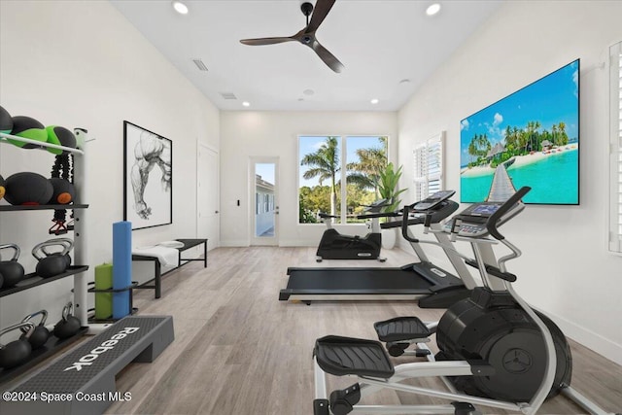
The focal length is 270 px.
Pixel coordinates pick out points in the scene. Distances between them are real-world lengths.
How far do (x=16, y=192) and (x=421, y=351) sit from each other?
277 centimetres

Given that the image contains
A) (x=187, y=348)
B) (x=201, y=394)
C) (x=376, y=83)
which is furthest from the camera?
(x=376, y=83)

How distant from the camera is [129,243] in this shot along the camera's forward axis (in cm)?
248

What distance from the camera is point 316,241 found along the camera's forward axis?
21.3ft

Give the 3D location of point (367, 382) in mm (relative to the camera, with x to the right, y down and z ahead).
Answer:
(261, 802, 1255)

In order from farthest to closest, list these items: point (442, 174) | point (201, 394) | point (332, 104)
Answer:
point (332, 104) → point (442, 174) → point (201, 394)

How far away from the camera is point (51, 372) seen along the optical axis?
1435mm

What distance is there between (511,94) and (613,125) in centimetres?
102

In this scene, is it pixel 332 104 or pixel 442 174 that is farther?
pixel 332 104

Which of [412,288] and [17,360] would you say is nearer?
[17,360]

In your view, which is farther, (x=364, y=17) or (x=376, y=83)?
(x=376, y=83)

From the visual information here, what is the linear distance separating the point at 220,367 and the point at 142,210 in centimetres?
255

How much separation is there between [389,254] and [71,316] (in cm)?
481

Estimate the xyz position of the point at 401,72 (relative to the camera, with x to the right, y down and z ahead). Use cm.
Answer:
(150, -223, 452)

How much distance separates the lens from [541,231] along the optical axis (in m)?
2.41

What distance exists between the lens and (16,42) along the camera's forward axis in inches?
79.0

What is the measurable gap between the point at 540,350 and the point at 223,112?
262 inches

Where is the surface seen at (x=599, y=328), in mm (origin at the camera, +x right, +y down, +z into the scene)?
(2023, 853, 1921)

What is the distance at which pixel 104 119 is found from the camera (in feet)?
9.56

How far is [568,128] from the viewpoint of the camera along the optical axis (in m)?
2.10

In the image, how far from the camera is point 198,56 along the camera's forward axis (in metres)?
4.05

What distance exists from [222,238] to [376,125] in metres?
4.51

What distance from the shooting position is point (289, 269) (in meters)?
3.73
